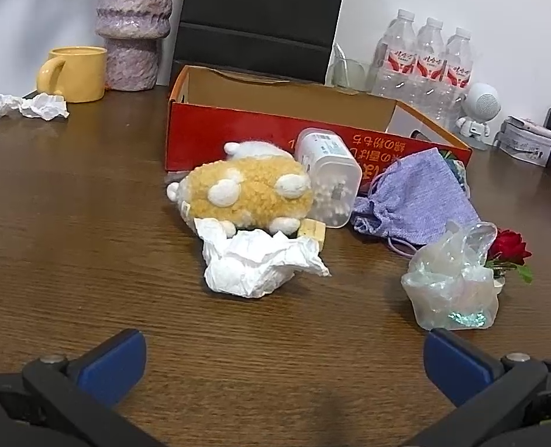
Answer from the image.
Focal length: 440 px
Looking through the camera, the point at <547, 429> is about 2.3 inches away.
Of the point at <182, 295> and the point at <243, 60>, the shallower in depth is the point at <182, 295>.
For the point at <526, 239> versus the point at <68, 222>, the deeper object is the point at <526, 239>.
